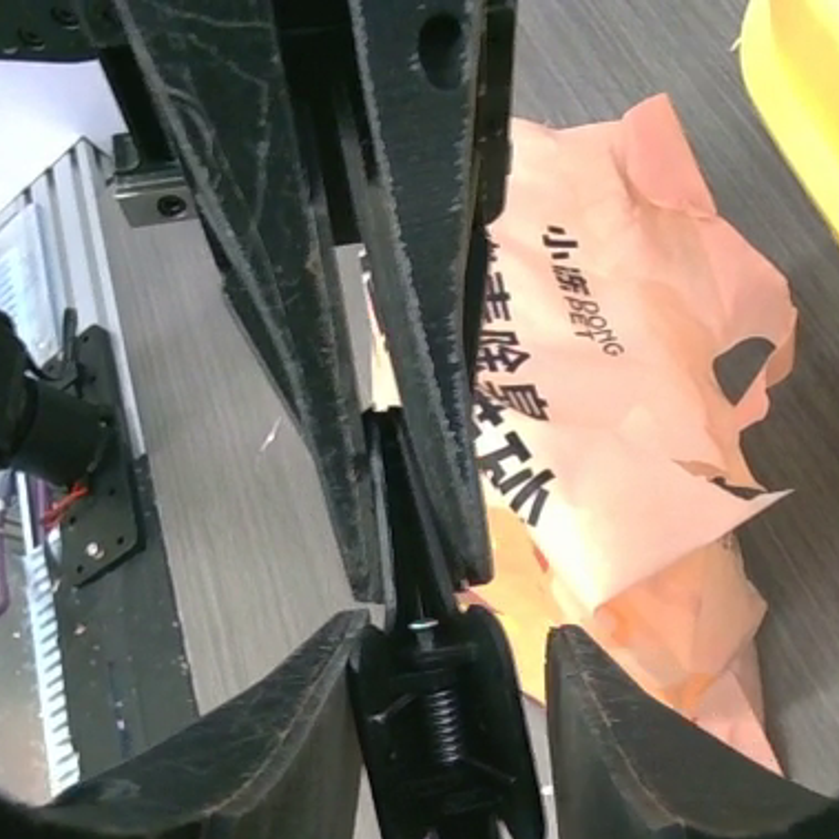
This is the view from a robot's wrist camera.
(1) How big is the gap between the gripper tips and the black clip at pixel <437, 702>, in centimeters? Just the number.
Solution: 1.8
